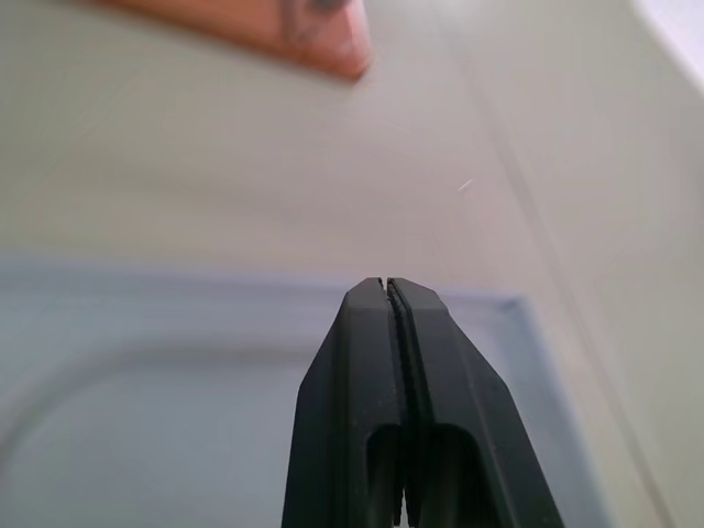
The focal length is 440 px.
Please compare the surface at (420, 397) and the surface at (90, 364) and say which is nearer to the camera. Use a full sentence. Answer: Of the surface at (90, 364) and the surface at (420, 397), the one nearer the lens is the surface at (420, 397).
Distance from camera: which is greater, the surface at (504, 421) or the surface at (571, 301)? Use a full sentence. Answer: Between the surface at (504, 421) and the surface at (571, 301), the greater distance from the camera belongs to the surface at (571, 301).
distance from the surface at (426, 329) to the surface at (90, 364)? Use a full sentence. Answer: The direct distance between the surface at (426, 329) and the surface at (90, 364) works out to 0.091 m.
